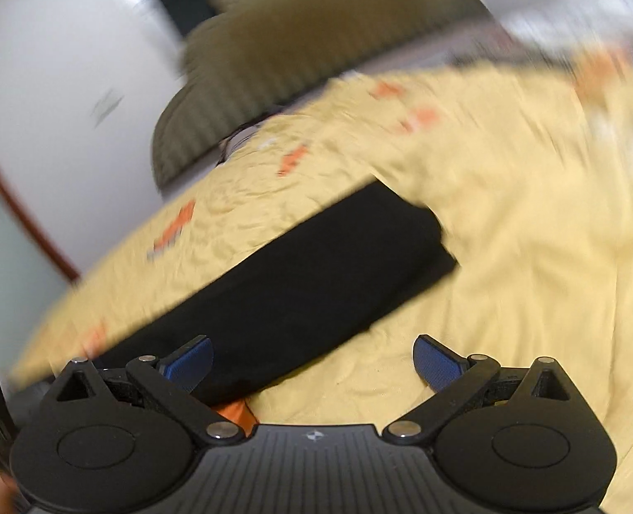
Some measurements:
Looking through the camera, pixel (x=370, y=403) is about 13.1 centimetres away.
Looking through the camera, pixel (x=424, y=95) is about 44.4 centimetres away.
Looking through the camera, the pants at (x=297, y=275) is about 22.9 centimetres away.
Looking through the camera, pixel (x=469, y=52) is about 64.4 centimetres away.
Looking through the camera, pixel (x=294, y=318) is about 19.8 centimetres away.
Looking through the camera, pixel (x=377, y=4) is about 114.0 centimetres away.
